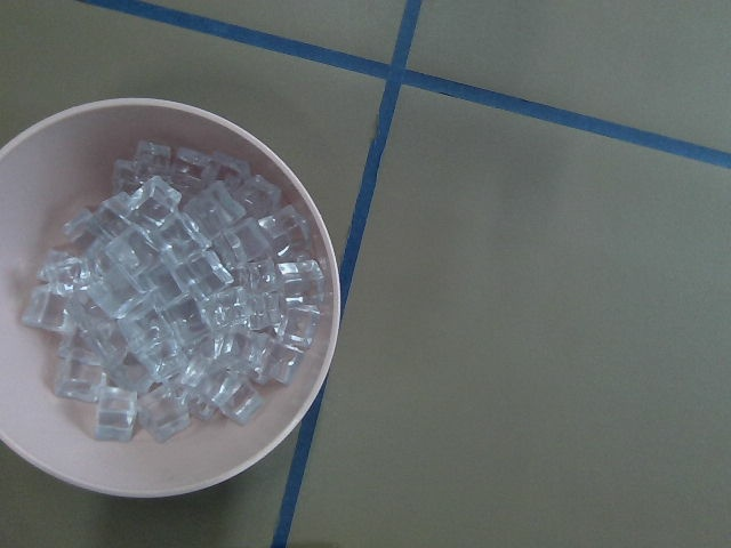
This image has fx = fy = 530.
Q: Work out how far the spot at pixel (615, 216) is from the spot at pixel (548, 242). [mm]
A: 49 millimetres.
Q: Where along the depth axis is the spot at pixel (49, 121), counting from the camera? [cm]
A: 26.0 centimetres.
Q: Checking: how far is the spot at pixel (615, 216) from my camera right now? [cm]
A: 36.6 centimetres.
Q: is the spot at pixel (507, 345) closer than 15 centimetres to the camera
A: Nope.
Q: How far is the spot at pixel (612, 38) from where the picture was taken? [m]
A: 0.359 metres.
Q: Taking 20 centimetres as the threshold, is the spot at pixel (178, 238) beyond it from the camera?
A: Yep.
